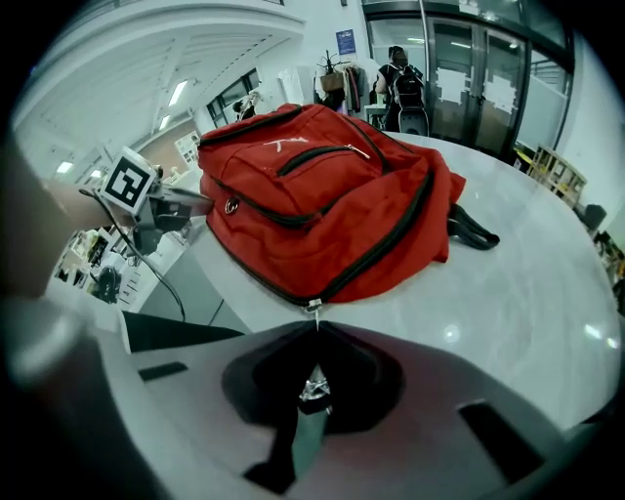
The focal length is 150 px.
What distance is the spot at pixel <268, 206> from the camera at? Report lengths in m. Answer: 0.156
What distance is the spot at pixel <389, 217> from the camera at? Report lengths in m. Answer: 0.131
What distance is the spot at pixel <247, 220> from the camera at? Report lengths in m. Answer: 0.185
